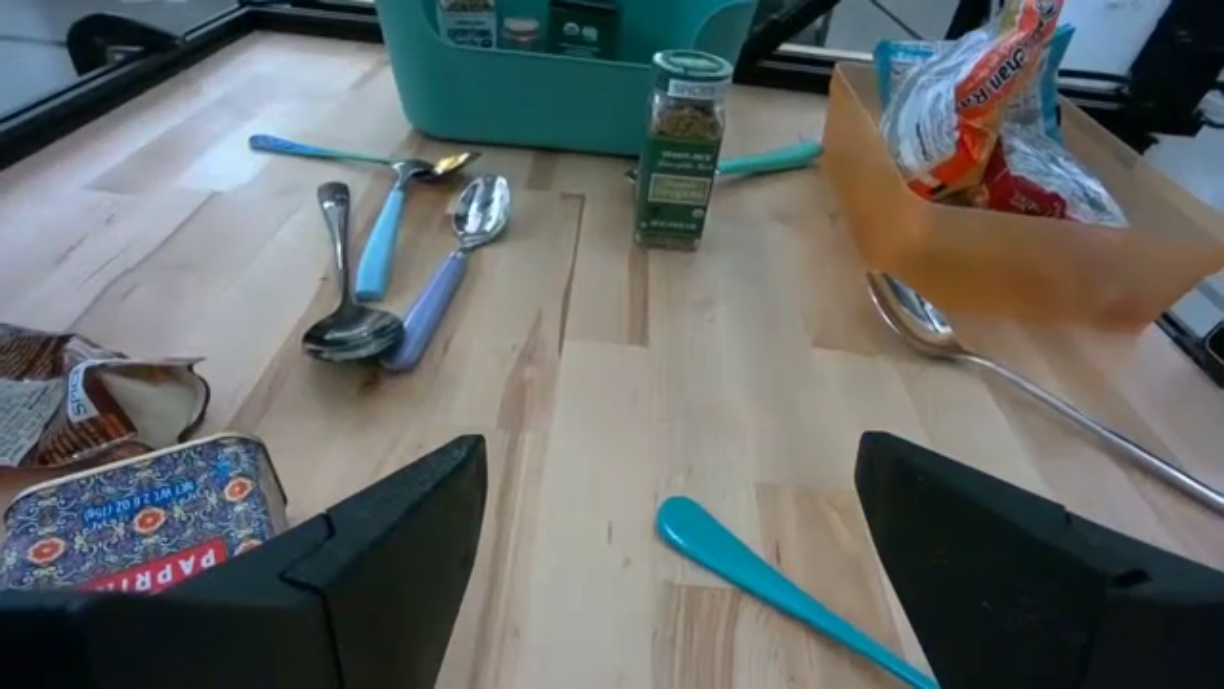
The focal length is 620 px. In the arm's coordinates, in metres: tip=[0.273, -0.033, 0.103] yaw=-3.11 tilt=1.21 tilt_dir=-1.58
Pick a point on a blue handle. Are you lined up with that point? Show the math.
Blue handle: at (767, 573)
Spot straight below the gripper: below the picture
Error right in the picture ≈ 0.057 m
Error up in the picture ≈ 0.047 m
Picture right, in the arm's axes = (cos(yaw), sin(yaw)) = (cos(-3.11), sin(-3.11)) = (-1.000, -0.032)
Picture up, in the arm's axes = (-sin(yaw), cos(yaw)) = (0.032, -1.000)
Move = error right * picture right + error up * picture up = 0.057 * (-1.000, -0.032) + 0.047 * (0.032, -1.000) = (-0.055, -0.049) m
Goal = tip + move = (0.273, -0.033) + (-0.055, -0.049) = (0.218, -0.082) m
Distance to move = sqrt((-0.055)^2 + (-0.049)^2) = 0.074 m
Lined up (within 0.02 m)? 0.074 >= 0.02, so no
